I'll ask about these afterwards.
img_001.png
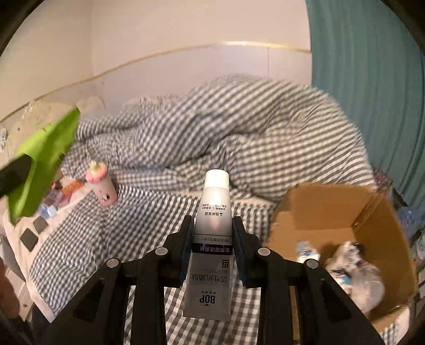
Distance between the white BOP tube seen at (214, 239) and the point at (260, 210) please 0.361 meters
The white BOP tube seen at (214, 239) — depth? 0.104 meters
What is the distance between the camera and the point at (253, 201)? 0.470 meters
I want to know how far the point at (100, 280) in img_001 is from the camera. 0.050 meters
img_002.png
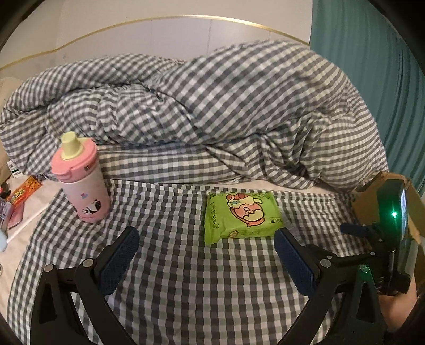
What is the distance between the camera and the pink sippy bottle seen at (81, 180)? 0.186 meters
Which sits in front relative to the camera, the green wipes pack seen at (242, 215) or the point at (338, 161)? The green wipes pack seen at (242, 215)
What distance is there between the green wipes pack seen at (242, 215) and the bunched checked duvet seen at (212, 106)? 0.175 meters
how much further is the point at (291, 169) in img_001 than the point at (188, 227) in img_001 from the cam 0.273 meters
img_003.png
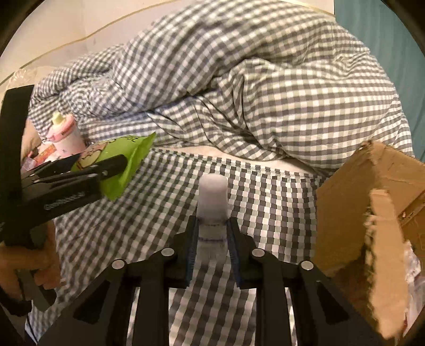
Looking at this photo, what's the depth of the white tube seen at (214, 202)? 0.129 meters
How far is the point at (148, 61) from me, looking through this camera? 0.218 meters
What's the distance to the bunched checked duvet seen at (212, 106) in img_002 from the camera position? 0.237 meters
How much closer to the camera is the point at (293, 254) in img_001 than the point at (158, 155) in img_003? 0.153 meters
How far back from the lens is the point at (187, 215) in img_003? 0.239 meters
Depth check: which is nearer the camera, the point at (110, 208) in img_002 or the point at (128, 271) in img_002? The point at (128, 271) in img_002
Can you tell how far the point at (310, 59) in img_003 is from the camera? 0.194 meters
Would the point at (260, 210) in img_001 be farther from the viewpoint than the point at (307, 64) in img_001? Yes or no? No
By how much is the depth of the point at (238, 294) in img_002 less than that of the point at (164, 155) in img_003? 0.150 meters
